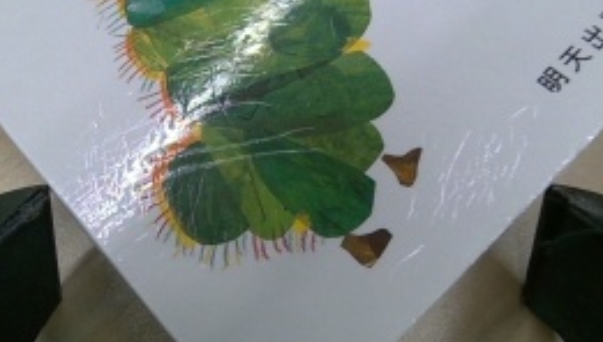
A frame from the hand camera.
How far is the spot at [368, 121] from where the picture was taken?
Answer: 0.091 meters
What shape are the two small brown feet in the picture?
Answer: They are roughly triangular, like little wedges.
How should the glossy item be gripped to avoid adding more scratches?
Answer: Gently, by its edges.
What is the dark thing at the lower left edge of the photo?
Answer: It is one of the gripper's black fingers.
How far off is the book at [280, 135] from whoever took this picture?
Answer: 0.091 meters
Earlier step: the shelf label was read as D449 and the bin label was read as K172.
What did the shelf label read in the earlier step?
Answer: The shelf label read D449.
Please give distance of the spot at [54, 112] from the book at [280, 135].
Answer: 0.041 meters
